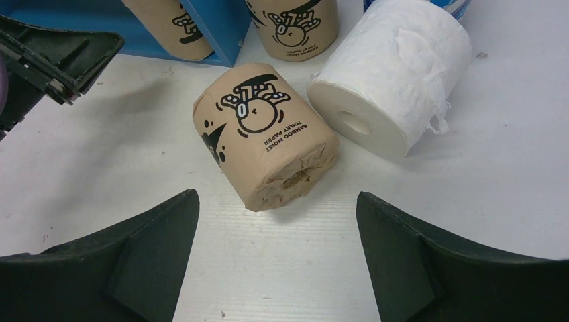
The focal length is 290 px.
(1) Quick one: fingertip distance to the white roll @ column 380, row 88? In mm, please.
Solution: 129 mm.
(2) Is the gap between the fingertips and the printed tan roll @ column 269, row 140 smaller than 130 mm? Yes or no?
Solution: Yes.
